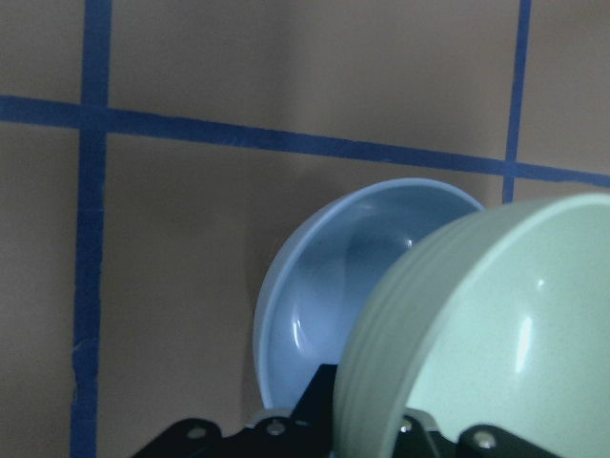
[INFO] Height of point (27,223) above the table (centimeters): 0.0
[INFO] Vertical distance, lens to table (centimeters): 20.2
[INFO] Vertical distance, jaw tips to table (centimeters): 6.9
